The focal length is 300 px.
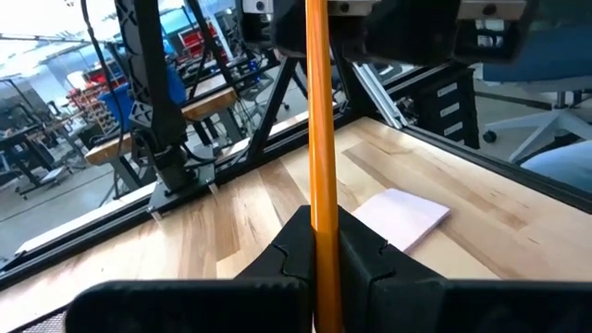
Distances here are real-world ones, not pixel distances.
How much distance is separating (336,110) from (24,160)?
5678 mm

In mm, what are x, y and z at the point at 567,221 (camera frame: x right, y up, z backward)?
(221, -43, -243)

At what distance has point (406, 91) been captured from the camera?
0.589m

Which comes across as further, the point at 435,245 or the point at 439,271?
the point at 435,245

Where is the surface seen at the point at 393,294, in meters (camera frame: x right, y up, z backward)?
(0.016, -0.021, -0.050)

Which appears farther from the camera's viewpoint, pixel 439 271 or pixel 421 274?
pixel 439 271

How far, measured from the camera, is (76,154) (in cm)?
470.6

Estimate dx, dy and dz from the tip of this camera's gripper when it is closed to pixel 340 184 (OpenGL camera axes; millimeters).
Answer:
(48, -2, -302)

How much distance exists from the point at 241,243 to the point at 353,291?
1.075 feet

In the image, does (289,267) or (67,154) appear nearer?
(289,267)

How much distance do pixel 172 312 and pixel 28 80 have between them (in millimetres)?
5787

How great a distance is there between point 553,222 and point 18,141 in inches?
232.17

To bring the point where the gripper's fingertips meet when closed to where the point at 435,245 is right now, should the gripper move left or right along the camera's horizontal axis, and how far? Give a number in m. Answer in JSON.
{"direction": "right", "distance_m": 0.114}

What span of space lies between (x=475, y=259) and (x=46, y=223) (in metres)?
3.927

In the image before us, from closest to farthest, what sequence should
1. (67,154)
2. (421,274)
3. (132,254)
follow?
1. (421,274)
2. (132,254)
3. (67,154)

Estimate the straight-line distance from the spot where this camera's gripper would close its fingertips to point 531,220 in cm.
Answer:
24.2

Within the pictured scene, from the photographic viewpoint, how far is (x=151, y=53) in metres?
0.445

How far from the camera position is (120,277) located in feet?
1.360

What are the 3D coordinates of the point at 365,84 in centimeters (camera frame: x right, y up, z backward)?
(11.8, 14.7, -52.2)

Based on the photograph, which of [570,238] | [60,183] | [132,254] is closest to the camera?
[570,238]

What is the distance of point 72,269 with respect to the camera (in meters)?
0.482

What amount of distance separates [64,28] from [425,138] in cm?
535.6

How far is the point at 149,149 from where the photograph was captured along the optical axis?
504 millimetres

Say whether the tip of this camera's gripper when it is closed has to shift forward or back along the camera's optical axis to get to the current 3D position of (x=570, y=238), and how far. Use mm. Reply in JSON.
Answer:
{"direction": "forward", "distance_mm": 121}

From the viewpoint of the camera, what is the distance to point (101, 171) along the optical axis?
404.9 cm

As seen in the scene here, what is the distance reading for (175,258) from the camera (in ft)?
1.330

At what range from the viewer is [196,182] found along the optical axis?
1.787ft
